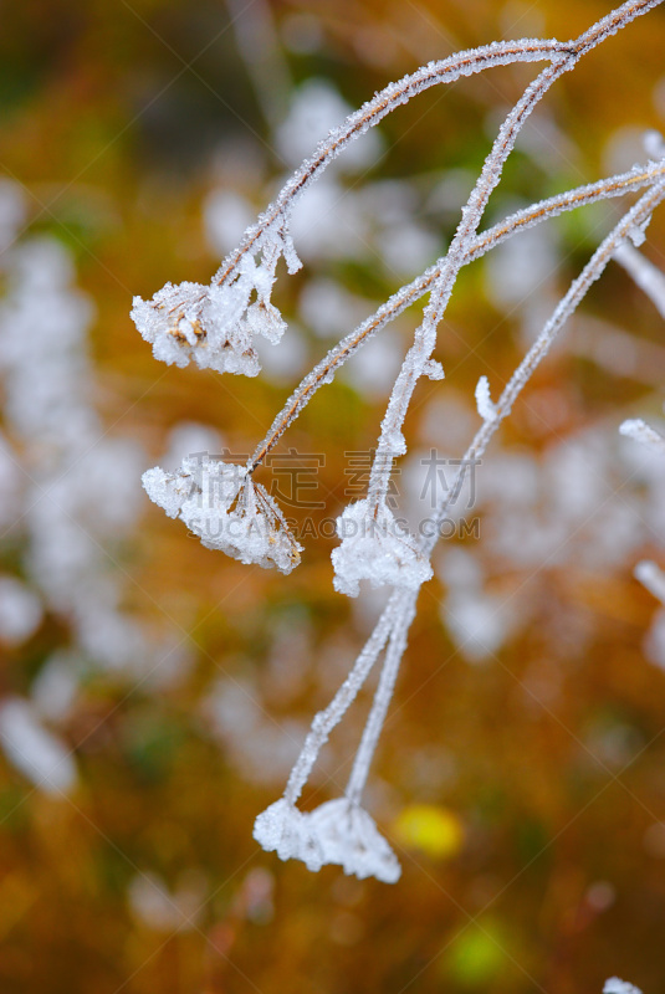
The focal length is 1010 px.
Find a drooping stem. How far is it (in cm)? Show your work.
Position in the image: (372, 118)
Edges: (213, 280), (553, 39)
Size in pixels = sqrt((553 - 213)^2 + (280 - 39)^2) = 417 px
True size ≈ 3.3 cm
Depth = focal length * true size / size in pixels = 1010 * 3.3 / 417 = 8.0 cm
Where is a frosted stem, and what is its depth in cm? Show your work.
Position in the image: (382, 696)
Edges: (352, 803), (412, 592)
Size in pixels = sqrt((412 - 352)^2 + (803 - 592)^2) = 219 px
True size ≈ 2.1 cm
Depth = focal length * true size / size in pixels = 1010 * 2.1 / 219 = 9.7 cm
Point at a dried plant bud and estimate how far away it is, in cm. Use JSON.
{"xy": [376, 551], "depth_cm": 8.7}
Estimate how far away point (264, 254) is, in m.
0.085
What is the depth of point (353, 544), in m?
0.087
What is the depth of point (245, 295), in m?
0.082
